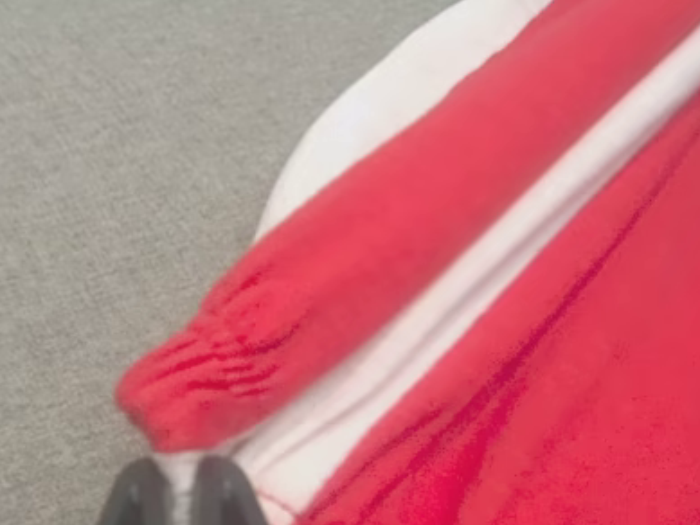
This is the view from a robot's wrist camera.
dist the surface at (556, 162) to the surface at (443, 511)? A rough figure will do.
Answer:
8 centimetres
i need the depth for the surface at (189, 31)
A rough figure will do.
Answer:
27 centimetres
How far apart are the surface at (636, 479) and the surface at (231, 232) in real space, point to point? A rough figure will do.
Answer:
10 centimetres
